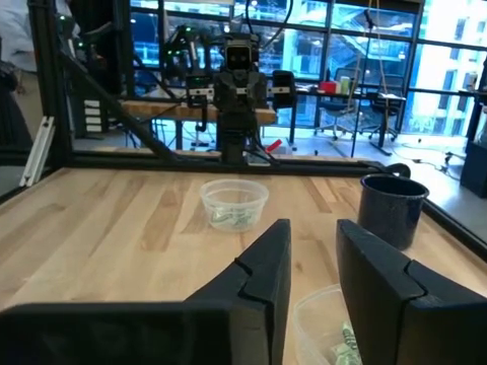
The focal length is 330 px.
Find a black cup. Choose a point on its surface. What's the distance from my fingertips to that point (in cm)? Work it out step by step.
Where the fingertips would meet: at (321, 237), depth ≈ 10.9 cm
Black cup: at (393, 209), depth ≈ 46.2 cm
Forward = object depth - fingertip depth = 46.2 - 10.9 = 35.3 cm
Right of the fingertips ≈ 13.4 cm
Down from the fingertips ≈ 2.1 cm
Total distance = √(forward² + right² + down²) = √(35.3² + 13.4² + 2.1²) = 37.8 cm
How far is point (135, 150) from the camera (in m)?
0.767
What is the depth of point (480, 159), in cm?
333.5
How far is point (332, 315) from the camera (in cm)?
34.6
